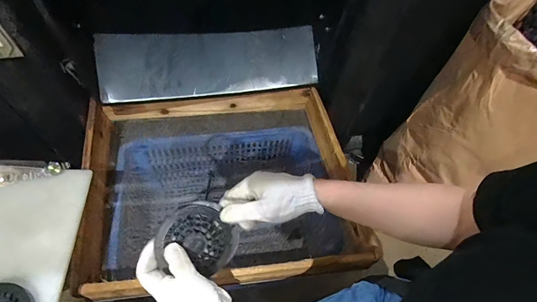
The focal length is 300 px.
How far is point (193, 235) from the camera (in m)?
0.388
